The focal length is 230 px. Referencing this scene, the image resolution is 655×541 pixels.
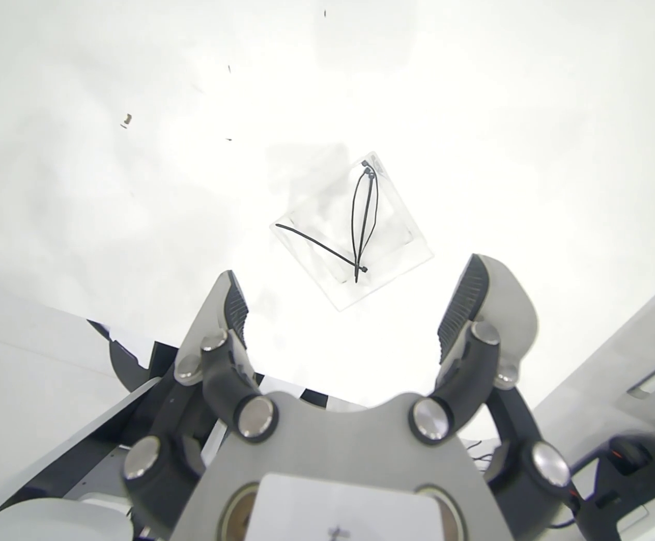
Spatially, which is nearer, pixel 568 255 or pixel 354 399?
pixel 568 255

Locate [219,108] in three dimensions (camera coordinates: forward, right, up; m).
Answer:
(0.177, -0.082, 0.125)

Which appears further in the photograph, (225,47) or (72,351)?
(72,351)

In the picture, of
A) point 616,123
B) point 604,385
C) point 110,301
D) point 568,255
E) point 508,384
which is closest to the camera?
point 508,384

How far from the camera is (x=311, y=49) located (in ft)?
0.507

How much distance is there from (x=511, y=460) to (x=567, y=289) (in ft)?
0.839

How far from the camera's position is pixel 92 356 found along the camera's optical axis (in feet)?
3.942

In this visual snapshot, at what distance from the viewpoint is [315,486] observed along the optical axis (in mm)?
46

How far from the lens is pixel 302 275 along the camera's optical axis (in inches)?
9.25

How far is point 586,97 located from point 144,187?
0.364m

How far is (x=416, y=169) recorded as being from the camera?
0.183 m

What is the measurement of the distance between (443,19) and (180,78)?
192 mm

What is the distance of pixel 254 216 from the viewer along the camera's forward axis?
0.212 m

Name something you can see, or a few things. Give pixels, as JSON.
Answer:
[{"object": "shallow clear tray", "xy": [404, 256]}]

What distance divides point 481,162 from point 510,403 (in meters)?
0.183

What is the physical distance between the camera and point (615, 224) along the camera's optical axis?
188 mm

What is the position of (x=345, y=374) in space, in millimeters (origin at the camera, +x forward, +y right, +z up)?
(289, 24, -125)

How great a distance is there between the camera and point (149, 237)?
0.751ft
